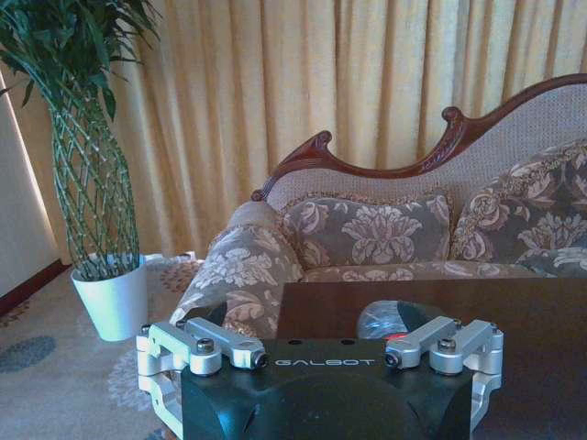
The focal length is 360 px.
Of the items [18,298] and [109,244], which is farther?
[18,298]

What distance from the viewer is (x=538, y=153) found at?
55.78 inches

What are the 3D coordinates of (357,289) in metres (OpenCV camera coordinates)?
(0.088, 0.092, 0.512)

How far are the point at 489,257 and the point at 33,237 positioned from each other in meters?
2.528

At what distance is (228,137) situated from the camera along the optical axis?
7.009 ft

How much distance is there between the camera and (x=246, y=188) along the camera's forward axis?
2270 mm

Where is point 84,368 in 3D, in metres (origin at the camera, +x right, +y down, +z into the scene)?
(-0.917, 0.631, 1.563)

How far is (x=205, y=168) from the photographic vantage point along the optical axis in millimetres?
2218

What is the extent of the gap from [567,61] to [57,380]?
2.964 metres

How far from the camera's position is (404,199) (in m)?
1.507

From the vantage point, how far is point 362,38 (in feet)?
6.404

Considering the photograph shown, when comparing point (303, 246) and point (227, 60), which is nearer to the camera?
point (303, 246)

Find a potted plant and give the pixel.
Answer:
(87, 175)

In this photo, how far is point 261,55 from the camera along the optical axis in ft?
6.482

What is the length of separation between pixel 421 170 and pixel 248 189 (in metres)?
1.073

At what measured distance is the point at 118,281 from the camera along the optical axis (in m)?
1.628

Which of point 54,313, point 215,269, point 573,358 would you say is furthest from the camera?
point 54,313

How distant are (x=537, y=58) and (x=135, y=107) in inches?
89.23
